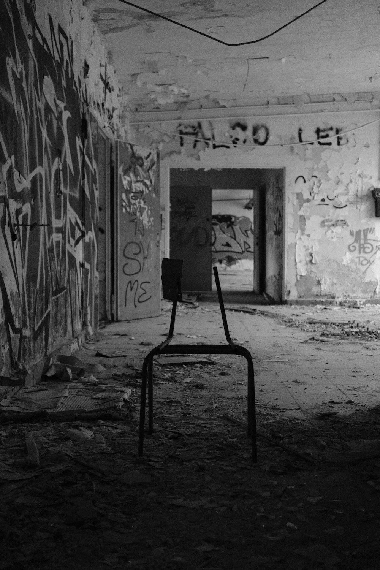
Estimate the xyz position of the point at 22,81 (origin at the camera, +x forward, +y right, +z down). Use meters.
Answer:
(3.32, -1.09, -1.32)

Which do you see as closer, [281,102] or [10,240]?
[10,240]

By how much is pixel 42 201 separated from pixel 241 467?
2.52 metres

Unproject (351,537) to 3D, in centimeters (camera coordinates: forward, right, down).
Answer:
(161, 51, 80)

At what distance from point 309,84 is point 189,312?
4.05 metres

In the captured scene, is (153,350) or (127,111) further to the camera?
(127,111)

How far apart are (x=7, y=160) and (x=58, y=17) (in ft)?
6.19

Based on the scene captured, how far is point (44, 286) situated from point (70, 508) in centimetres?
229

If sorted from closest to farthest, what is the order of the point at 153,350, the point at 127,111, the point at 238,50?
1. the point at 153,350
2. the point at 238,50
3. the point at 127,111

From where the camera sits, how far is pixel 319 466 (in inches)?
86.0

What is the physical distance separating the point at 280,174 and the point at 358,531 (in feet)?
26.7

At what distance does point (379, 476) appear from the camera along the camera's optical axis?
2.07 m

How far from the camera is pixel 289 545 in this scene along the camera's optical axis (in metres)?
1.57

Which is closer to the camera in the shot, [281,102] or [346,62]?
[346,62]

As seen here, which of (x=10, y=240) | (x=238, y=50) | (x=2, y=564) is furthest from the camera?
(x=238, y=50)

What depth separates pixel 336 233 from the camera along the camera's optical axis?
29.1 ft

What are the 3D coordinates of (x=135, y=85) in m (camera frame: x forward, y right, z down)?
(7.79, -0.84, -3.05)

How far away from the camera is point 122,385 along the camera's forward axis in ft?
11.7

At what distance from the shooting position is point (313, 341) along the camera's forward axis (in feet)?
17.8

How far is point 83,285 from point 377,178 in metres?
5.93

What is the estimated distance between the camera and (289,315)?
768cm

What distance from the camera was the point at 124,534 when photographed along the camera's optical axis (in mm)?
1627

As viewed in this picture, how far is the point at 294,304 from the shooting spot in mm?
8977
